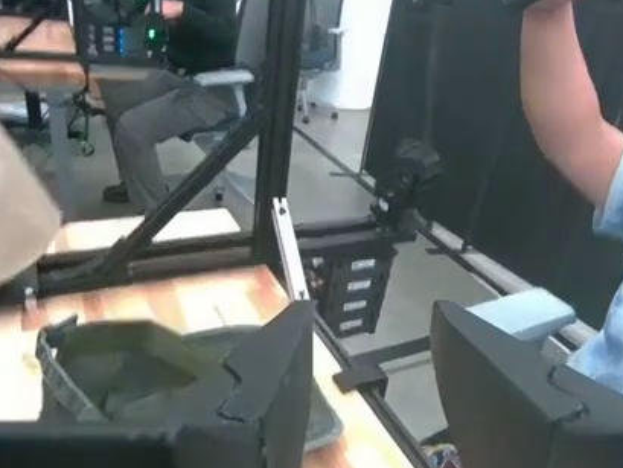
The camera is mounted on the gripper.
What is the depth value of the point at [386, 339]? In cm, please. The estimated depth of the point at [386, 339] from the camera is 191.4 cm.
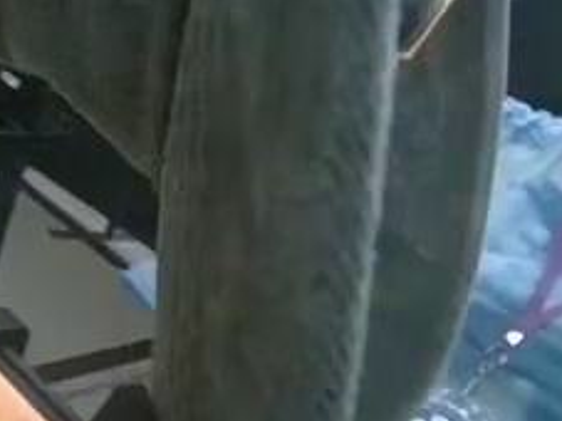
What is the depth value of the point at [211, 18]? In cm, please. The estimated depth of the point at [211, 18] from the camera is 7.7 cm.
